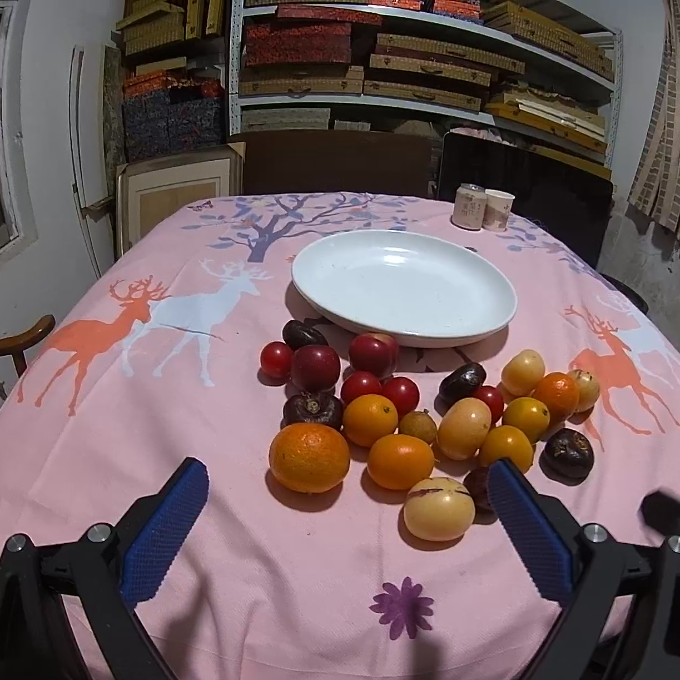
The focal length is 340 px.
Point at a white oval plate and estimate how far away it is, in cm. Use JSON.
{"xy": [421, 289], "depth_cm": 39.8}
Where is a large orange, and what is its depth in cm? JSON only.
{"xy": [307, 455], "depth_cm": 17.8}
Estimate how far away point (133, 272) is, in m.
0.40
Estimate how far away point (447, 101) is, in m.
1.12
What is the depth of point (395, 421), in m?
0.22
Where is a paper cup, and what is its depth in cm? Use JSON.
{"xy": [498, 207], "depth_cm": 60.9}
